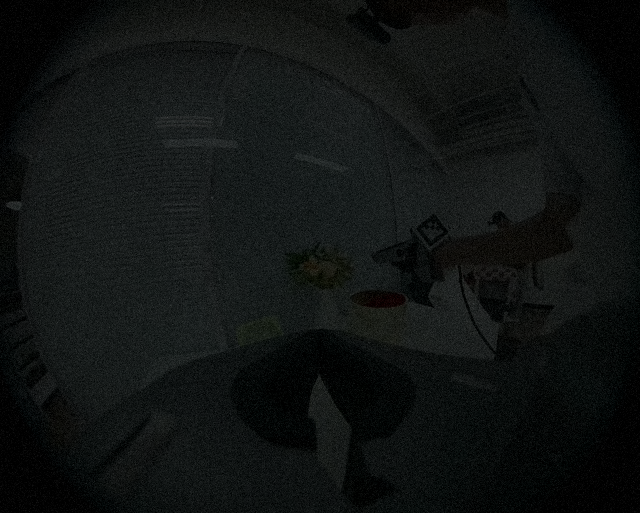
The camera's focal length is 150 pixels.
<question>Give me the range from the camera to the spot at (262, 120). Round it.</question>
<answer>roughly 19 inches</answer>
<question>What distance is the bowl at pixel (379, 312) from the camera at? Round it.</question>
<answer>roughly 14 inches</answer>
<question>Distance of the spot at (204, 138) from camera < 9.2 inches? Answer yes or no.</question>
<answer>no</answer>
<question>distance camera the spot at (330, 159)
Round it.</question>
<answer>roughly 26 inches</answer>
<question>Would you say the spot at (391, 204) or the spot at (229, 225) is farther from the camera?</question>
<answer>the spot at (391, 204)</answer>
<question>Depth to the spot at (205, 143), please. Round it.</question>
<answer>roughly 15 inches</answer>
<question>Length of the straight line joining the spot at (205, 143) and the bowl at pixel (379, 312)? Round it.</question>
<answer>roughly 30 inches</answer>
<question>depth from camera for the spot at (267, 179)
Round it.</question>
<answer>roughly 21 inches</answer>
